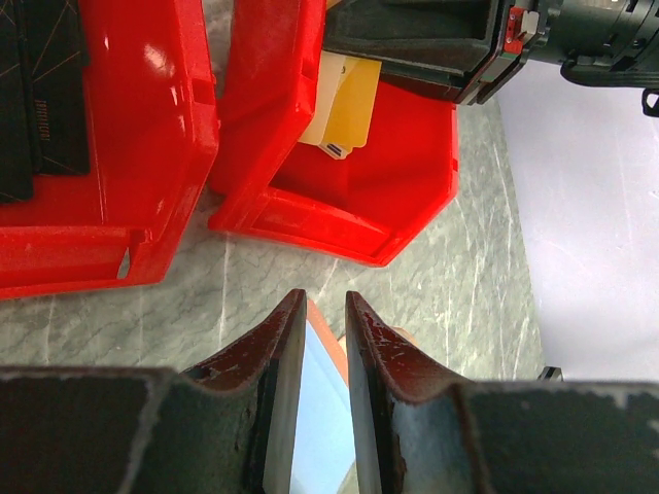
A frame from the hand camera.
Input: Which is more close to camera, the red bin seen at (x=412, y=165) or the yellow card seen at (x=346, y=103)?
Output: the yellow card
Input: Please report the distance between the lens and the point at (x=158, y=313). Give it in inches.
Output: 7.2 in
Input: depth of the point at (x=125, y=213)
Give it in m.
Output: 0.152 m
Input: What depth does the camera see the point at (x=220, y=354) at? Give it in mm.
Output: 87 mm
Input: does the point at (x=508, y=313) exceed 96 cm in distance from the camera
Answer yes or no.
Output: no
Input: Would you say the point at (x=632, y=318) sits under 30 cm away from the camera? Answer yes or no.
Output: no
